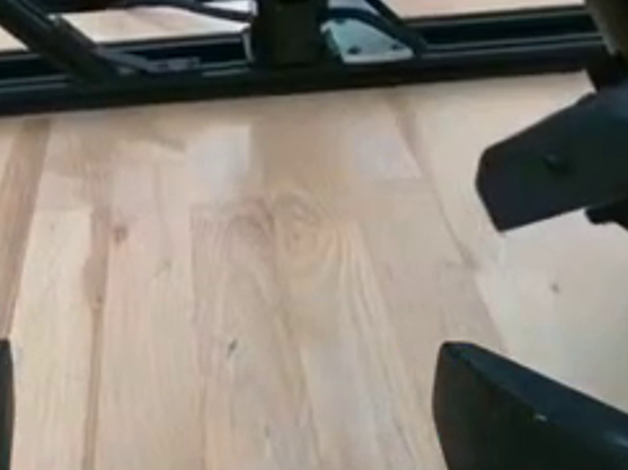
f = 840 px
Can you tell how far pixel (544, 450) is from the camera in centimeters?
about 8.7 cm
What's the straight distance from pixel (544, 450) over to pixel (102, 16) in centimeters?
about 67.3 cm
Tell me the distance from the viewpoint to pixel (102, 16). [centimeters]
about 69.4 cm
